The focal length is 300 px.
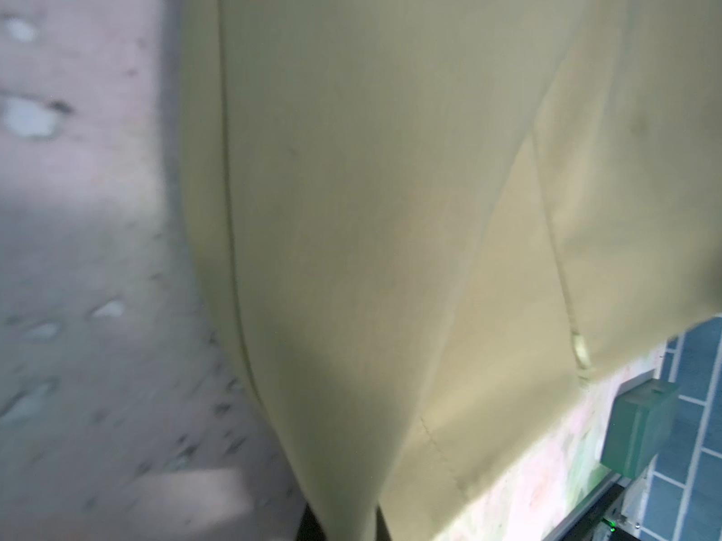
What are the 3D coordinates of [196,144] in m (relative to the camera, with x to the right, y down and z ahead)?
(-0.034, -0.024, 0.061)

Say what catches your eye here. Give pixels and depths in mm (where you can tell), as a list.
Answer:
- khaki cloth (386,234)
- dark green block (640,426): 293 mm

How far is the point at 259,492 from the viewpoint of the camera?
3.04 inches

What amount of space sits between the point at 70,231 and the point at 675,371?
2.392 feet

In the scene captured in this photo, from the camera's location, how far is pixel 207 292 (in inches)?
2.55

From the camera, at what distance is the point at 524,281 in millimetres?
124

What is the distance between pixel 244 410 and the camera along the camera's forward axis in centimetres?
7.2

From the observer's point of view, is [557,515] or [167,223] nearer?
[167,223]

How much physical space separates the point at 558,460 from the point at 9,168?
1.034 feet

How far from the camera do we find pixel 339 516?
0.217 feet

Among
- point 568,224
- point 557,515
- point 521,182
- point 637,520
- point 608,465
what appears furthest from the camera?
point 637,520

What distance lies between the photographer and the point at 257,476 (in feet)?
0.251

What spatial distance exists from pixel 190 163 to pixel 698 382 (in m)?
0.715

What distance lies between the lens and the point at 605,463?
0.311m

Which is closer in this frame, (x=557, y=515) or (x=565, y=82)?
(x=565, y=82)

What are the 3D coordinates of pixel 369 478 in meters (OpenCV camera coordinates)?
(0.002, 0.052, 0.079)

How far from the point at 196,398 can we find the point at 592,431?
1.131 feet

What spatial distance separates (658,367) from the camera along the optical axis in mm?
452
